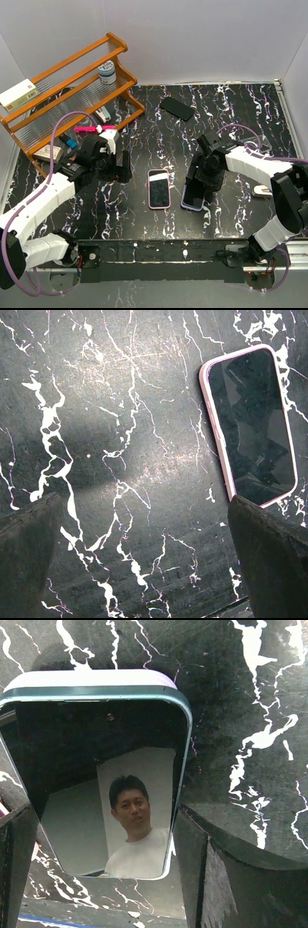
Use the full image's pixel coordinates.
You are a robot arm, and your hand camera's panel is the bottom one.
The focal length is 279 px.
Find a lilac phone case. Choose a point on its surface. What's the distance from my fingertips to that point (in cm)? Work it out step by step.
Where the fingertips would meet: at (105, 809), depth ~ 14.9 cm
Lilac phone case: at (91, 678), depth ~ 10.4 cm
Ahead = object depth - fingertip depth = 10.4 - 14.9 = -4.5 cm
Right of the fingertips ~ -0.3 cm
Down from the fingertips ~ -5.4 cm
Total distance = sqrt(ahead**2 + right**2 + down**2) = sqrt((-4.5)**2 + (-0.3)**2 + (-5.4)**2) = 7.0 cm
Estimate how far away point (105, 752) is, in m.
0.114
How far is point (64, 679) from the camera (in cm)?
10.5
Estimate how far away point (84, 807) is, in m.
0.140
